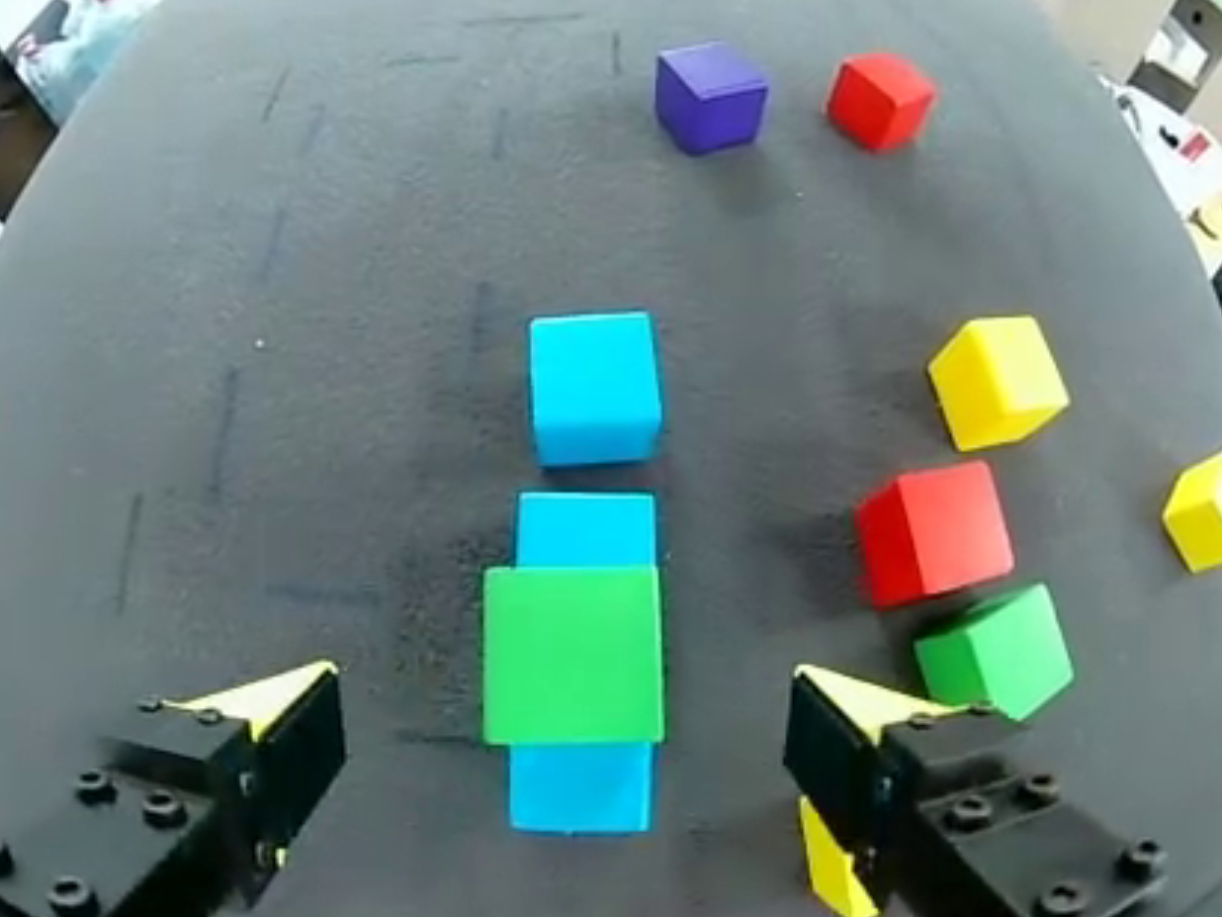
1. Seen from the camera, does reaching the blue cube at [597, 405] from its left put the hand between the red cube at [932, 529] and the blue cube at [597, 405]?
no
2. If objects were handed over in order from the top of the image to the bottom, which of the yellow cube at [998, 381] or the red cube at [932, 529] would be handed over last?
the red cube
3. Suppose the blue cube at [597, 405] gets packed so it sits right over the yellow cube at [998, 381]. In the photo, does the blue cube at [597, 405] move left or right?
right
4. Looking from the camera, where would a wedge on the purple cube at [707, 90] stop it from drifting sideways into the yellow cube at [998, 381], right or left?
right
